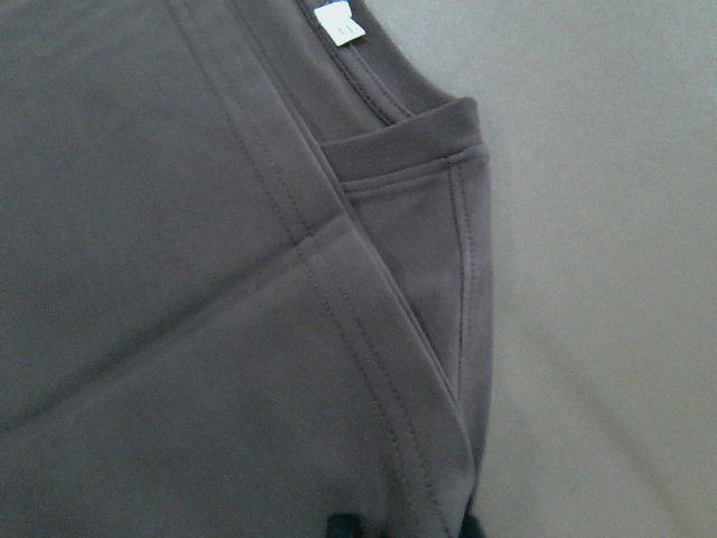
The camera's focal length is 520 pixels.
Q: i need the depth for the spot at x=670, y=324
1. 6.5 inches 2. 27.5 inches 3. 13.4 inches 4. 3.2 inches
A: 1
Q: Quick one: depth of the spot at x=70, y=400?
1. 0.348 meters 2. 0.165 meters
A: 2
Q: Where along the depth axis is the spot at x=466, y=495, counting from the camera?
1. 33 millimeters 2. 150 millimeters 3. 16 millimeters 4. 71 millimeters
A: 2
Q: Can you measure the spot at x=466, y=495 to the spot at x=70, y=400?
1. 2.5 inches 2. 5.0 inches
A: 2
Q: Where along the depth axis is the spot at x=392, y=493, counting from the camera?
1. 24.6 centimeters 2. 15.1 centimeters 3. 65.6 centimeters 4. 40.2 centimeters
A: 2
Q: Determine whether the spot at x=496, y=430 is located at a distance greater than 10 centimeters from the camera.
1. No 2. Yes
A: 2
